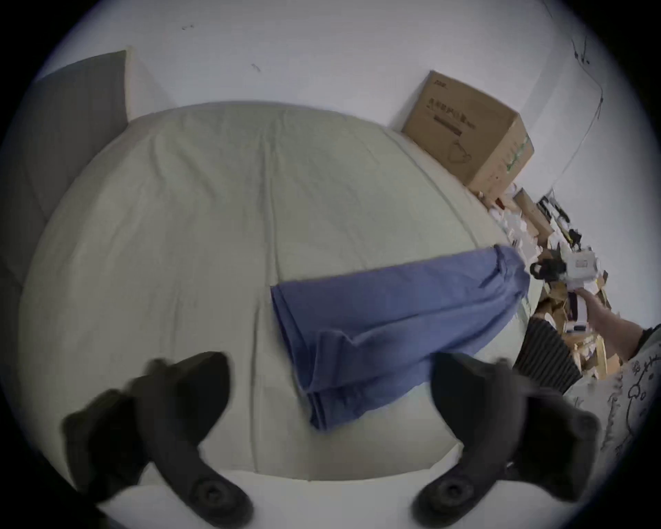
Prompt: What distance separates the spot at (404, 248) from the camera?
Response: 11.7 in.

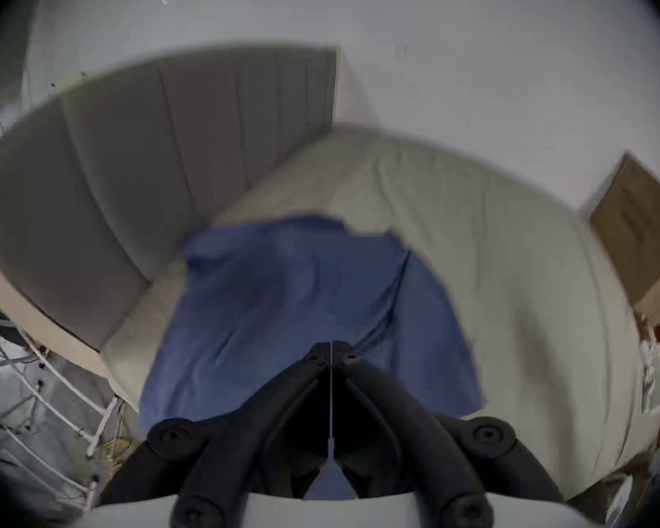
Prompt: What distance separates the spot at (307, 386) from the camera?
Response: 3.0 in.

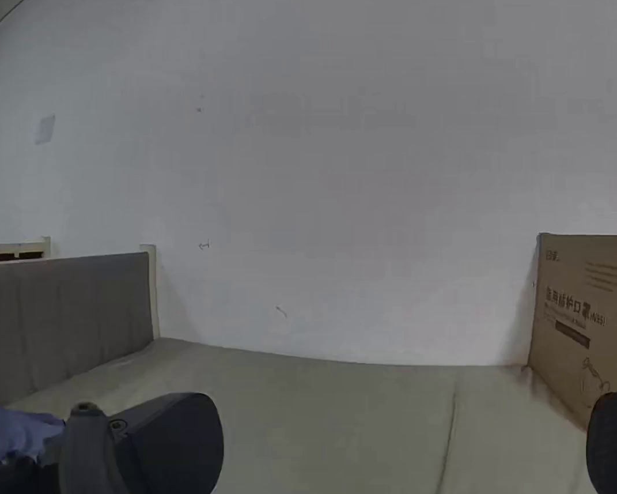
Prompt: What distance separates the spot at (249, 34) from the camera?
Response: 47.7 in.

